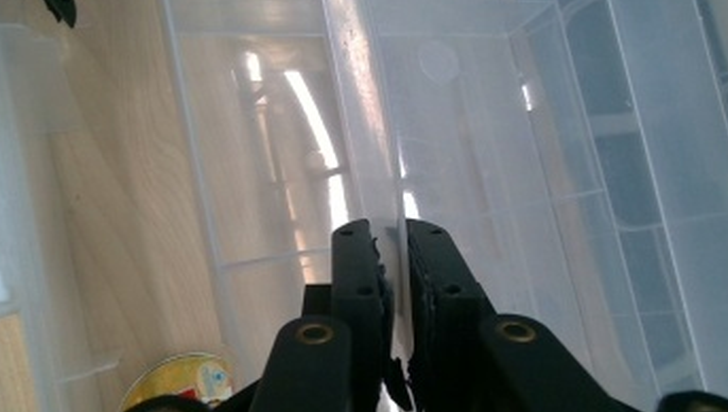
(1) Estimate how far from the lens the spot at (x=64, y=245) is. In centimeters, please.
Solution: around 23.4 cm
(2) Range to the spot at (x=11, y=13)? In centimeters, please.
Solution: around 17.8 cm
(3) Depth to the spot at (x=102, y=398), please. In centimeters, please.
Solution: around 22.7 cm
(4) Length of the straight line joining the spot at (x=102, y=398) and the spot at (x=11, y=13)? In centimeters, please.
Solution: around 18.1 cm
(5) Given 10 cm, is the spot at (x=132, y=232) nearer the camera than that?
Solution: no
(6) Checking: how far is the spot at (x=285, y=396) from my camera right now? In centimeters, please.
Solution: around 5.7 cm
